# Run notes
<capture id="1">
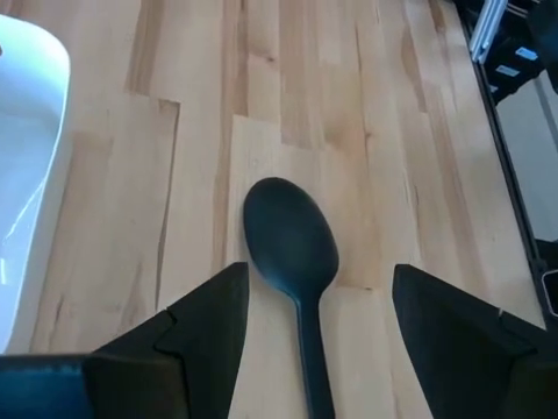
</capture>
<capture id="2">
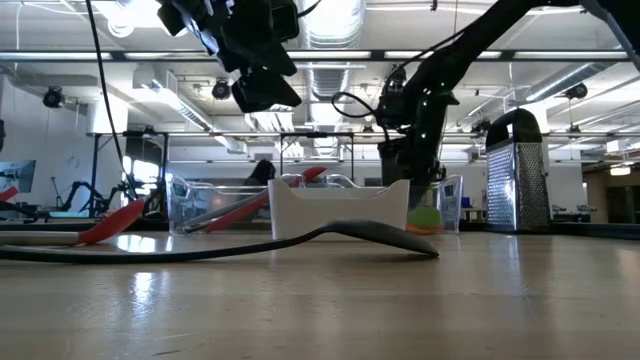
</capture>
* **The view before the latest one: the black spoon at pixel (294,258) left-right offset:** Left 0.6 cm
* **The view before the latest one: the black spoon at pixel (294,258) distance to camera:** 26.8 cm
